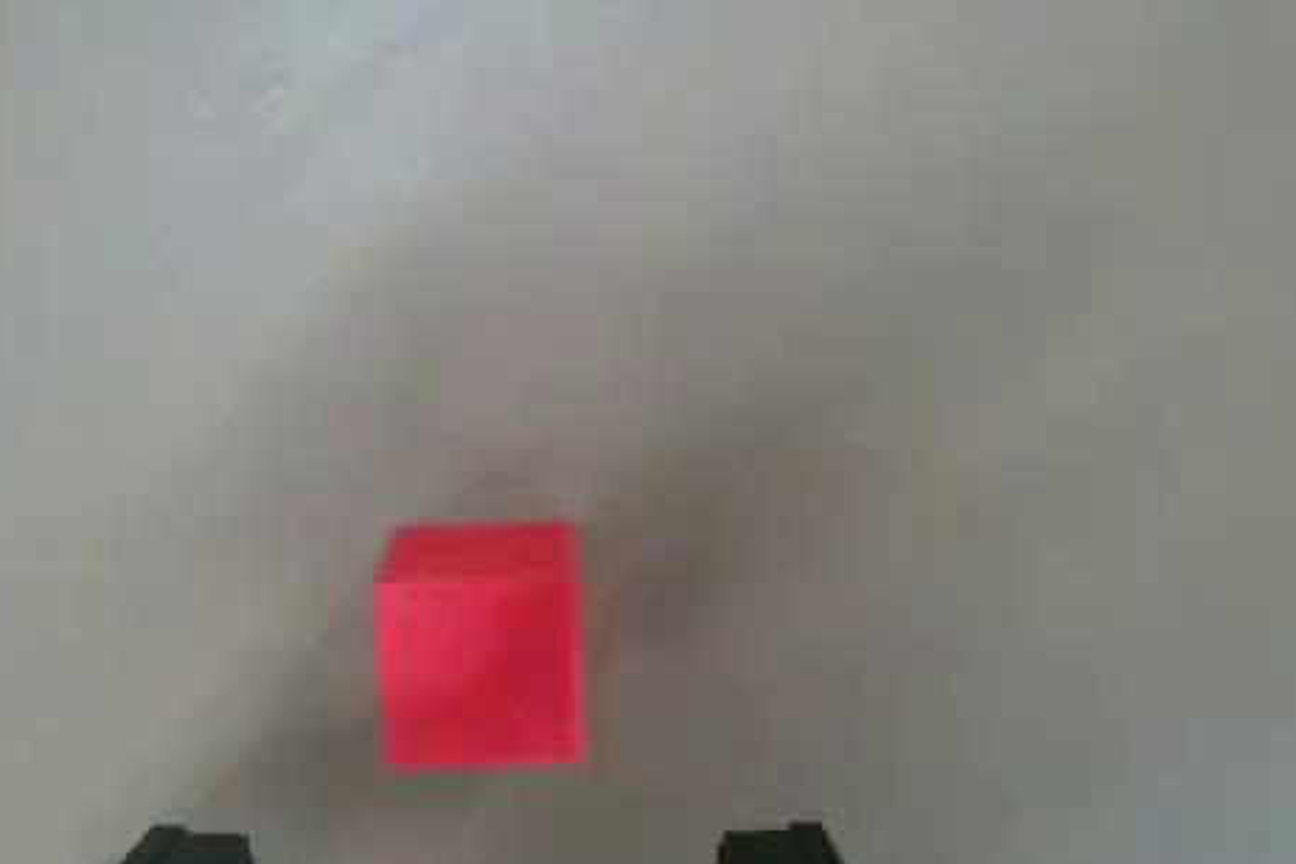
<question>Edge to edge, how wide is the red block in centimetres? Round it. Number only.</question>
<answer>3</answer>
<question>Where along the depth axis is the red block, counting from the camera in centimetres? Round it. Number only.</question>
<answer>18</answer>
